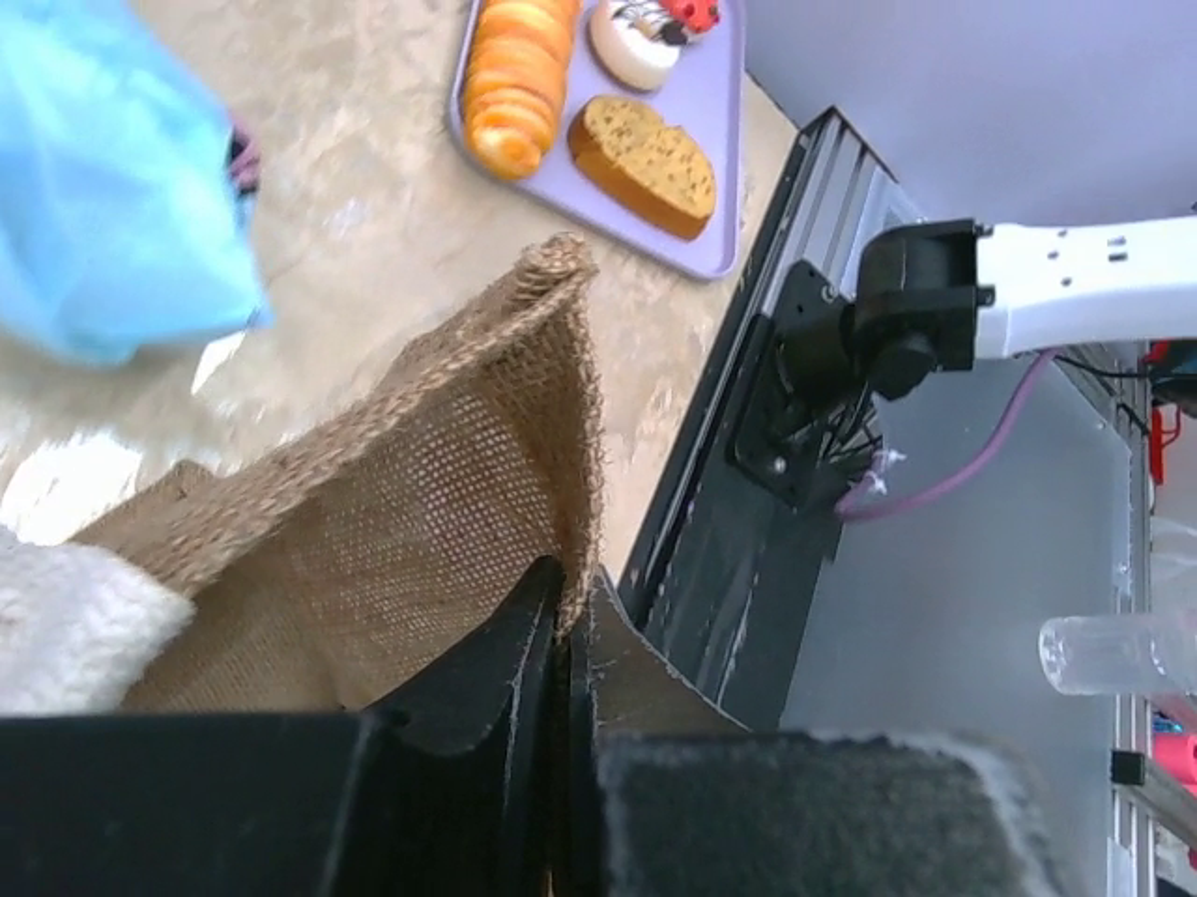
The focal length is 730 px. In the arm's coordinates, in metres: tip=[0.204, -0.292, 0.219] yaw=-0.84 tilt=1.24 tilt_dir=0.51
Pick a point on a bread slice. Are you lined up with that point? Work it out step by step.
Bread slice: at (646, 163)
Going straight down, the gripper lands at: (332, 645)
Gap right in the picture ≈ 0.154 m
Gap up in the picture ≈ 0.308 m
Picture right, in the arm's axes = (cos(yaw), sin(yaw)) = (cos(-0.84), sin(-0.84)) = (0.667, -0.745)
Picture up, in the arm's axes = (-sin(yaw), cos(yaw)) = (0.745, 0.667)
Move = gap right · picture right + gap up · picture up = 0.154 · (0.667, -0.745) + 0.308 · (0.745, 0.667) = (0.332, 0.091) m
New position = tip + move = (0.204, -0.292) + (0.332, 0.091) = (0.536, -0.201) m
Length of the move = √(0.332² + 0.091²) = 0.344 m
Lined up (within 0.02 m)? 0.344 ≥ 0.02, so no
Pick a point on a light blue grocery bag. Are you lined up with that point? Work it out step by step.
Light blue grocery bag: at (126, 253)
Going straight down, the gripper lands at: (332, 645)
Gap right in the picture ≈ -0.097 m
Gap up in the picture ≈ 0.107 m
Picture right, in the arm's axes = (cos(yaw), sin(yaw)) = (cos(-0.84), sin(-0.84)) = (0.667, -0.745)
Picture up, in the arm's axes = (-sin(yaw), cos(yaw)) = (0.745, 0.667)
Move = gap right · picture right + gap up · picture up = -0.097 · (0.667, -0.745) + 0.107 · (0.745, 0.667) = (0.015, 0.144) m
New position = tip + move = (0.204, -0.292) + (0.015, 0.144) = (0.219, -0.148) m
Length of the move = √(0.015² + 0.144²) = 0.145 m
Lined up (within 0.02 m)? 0.145 ≥ 0.02, so no
